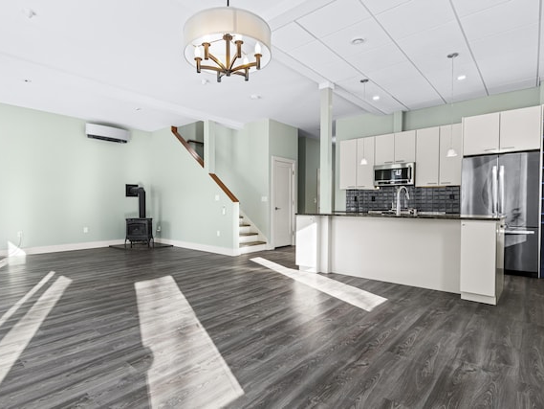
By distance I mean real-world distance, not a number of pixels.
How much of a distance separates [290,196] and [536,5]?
18.5 feet

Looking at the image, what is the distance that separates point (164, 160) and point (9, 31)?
478cm

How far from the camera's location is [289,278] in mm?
4569

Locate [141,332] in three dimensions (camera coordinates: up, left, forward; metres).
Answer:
(-1.08, 1.10, 2.62)

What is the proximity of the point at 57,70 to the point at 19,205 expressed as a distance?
3350mm

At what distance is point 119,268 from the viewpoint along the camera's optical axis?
515 cm

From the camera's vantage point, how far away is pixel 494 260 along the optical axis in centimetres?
339

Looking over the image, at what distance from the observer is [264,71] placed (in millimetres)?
4589

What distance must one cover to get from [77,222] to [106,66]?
13.9 ft

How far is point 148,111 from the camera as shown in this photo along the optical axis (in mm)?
6697

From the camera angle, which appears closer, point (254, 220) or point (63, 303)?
point (63, 303)

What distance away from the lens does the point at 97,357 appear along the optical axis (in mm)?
2181

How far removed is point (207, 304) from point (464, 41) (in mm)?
4199

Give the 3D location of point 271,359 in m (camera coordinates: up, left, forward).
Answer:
(-1.08, 0.01, 2.20)

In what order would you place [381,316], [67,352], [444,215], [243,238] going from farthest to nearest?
[243,238] → [444,215] → [381,316] → [67,352]

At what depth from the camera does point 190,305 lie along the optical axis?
10.9 ft

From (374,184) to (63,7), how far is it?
5.60 m

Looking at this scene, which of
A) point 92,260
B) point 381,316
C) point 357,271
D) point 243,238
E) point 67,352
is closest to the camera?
point 67,352

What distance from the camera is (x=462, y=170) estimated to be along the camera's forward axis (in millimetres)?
5306

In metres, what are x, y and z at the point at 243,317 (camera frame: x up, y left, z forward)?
(-1.08, 0.28, 3.00)

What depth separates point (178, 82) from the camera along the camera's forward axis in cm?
512

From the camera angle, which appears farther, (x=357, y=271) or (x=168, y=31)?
(x=357, y=271)
